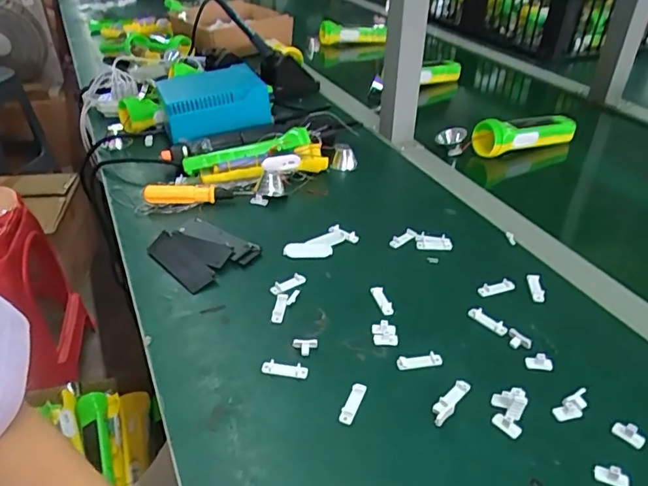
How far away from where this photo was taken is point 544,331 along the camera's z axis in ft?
1.556

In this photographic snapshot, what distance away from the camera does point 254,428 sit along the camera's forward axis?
38.6 centimetres

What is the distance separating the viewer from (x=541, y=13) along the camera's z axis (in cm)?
132.7

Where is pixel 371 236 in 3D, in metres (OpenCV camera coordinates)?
(0.054, -0.007, 0.591)

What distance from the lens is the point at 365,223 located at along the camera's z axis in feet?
2.005

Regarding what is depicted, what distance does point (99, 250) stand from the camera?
1775 millimetres

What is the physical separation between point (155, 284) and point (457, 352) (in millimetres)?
298

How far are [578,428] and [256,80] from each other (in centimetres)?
59.4

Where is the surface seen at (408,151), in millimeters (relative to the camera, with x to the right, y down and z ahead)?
(129, -138, 794)

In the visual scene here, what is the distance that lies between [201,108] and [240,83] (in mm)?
73

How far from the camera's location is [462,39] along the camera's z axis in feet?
5.118

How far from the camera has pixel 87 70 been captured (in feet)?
3.827

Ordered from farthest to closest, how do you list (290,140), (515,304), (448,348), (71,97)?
(71,97) → (290,140) → (515,304) → (448,348)

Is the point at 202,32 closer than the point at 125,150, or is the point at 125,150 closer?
the point at 125,150

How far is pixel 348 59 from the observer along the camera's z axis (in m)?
1.345

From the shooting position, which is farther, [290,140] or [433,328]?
[290,140]

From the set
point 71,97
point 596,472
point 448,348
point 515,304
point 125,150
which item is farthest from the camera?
point 71,97

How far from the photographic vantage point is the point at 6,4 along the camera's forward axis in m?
2.138

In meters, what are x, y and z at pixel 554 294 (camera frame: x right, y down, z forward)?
(0.226, 0.051, 0.513)

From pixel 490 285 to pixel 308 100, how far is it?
1.858 ft

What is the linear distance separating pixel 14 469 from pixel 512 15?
1.610 meters

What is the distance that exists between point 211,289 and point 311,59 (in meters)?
0.882

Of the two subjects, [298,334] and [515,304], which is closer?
[298,334]
